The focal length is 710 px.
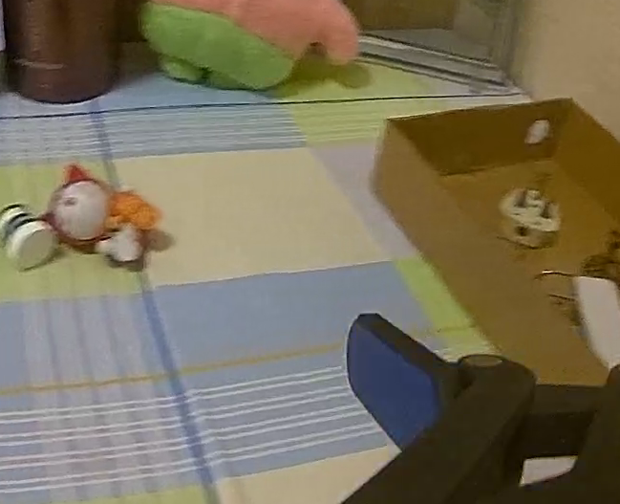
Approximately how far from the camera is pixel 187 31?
1.957 ft

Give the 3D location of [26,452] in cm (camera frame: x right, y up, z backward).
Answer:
(-14.1, -10.8, -34.1)

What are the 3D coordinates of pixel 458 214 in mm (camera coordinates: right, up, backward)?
(99, 23, -471)

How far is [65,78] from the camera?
0.582 metres

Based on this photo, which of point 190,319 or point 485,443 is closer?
point 485,443

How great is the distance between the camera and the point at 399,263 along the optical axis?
514mm

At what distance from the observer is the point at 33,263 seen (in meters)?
0.439

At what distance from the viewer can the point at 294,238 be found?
1.692 ft

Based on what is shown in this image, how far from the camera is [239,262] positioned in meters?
0.486

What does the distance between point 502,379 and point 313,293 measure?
0.375 m

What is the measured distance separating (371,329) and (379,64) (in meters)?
0.644

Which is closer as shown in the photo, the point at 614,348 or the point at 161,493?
the point at 161,493

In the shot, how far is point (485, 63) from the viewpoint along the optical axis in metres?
0.733

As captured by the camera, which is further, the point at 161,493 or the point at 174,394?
the point at 174,394

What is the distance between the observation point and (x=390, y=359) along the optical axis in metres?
0.127

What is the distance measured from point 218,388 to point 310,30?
36.3cm

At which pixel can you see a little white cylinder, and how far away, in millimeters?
[21,236], 422 millimeters

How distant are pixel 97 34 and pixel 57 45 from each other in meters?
0.038
